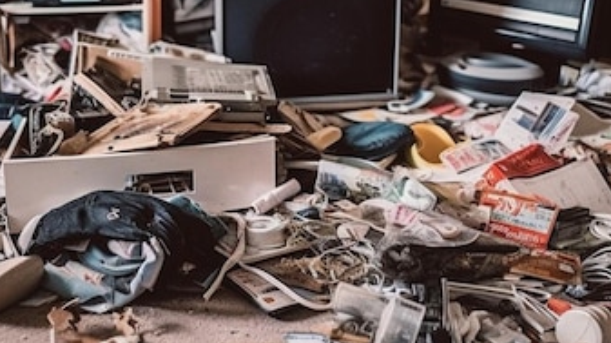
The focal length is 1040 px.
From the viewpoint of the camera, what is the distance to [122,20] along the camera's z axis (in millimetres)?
3151

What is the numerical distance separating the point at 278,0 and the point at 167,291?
1.23 metres

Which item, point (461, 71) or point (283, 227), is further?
point (461, 71)

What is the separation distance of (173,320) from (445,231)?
1.86ft

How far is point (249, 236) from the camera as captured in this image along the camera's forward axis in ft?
7.19

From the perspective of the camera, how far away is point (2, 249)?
210cm

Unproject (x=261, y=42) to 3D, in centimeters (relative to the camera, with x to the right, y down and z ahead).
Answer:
(-13, -37, 302)

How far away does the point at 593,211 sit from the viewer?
237 cm

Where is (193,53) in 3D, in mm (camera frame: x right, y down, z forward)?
(-317, -332, 2921)

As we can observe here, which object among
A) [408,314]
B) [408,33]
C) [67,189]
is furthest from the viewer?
[408,33]

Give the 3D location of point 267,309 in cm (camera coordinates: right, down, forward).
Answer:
(-7, 26, 195)

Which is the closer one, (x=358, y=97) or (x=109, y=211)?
(x=109, y=211)

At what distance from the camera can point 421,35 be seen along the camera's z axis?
3540mm

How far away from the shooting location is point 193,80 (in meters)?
2.58

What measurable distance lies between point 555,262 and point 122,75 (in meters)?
1.28

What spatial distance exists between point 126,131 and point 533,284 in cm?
94

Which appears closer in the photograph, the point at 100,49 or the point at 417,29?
the point at 100,49

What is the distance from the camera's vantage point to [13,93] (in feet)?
9.79

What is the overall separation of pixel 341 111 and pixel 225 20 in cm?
44

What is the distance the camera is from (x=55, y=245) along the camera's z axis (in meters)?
2.05

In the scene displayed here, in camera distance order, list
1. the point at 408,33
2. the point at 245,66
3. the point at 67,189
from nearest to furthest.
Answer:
1. the point at 67,189
2. the point at 245,66
3. the point at 408,33

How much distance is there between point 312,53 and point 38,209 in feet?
3.72

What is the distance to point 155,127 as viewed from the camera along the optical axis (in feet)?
7.55
